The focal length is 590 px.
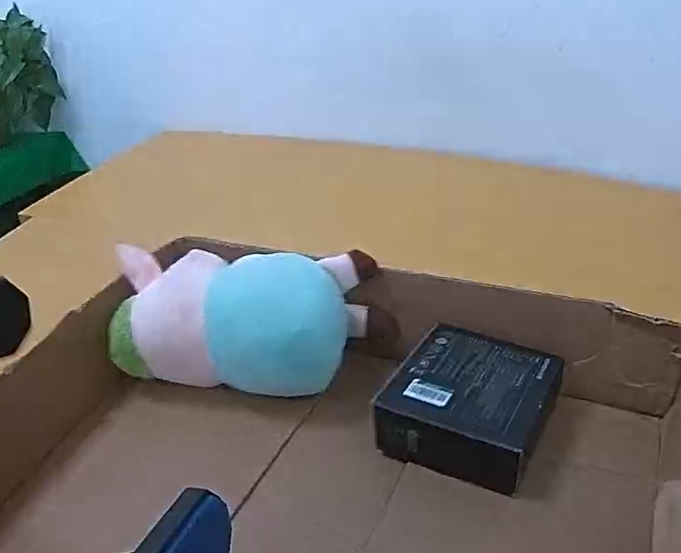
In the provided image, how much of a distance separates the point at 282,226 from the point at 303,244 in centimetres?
5.3

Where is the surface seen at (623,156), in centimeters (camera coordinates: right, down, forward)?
(40.1, -18.0, 75.8)

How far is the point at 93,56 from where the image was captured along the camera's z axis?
1.103 m

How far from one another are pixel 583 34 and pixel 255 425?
25.90 inches

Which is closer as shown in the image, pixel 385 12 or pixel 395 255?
pixel 395 255

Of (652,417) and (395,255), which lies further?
(395,255)

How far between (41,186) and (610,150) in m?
1.182

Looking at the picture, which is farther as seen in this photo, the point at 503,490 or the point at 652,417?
the point at 652,417

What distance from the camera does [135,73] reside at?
1078mm

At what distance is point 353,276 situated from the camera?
423 millimetres

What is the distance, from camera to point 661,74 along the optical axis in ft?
2.219

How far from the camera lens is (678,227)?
64.1cm

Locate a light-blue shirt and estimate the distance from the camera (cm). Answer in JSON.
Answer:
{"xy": [248, 330], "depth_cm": 38.5}

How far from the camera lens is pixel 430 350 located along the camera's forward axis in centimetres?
39.3

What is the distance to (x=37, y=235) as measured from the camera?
0.743m

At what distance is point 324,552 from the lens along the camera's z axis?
12.28 inches

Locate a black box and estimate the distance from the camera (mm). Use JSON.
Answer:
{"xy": [470, 405], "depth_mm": 341}

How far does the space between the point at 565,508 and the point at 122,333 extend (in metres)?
0.331

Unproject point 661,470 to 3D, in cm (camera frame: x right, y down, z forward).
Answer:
(20.6, 12.7, 32.2)
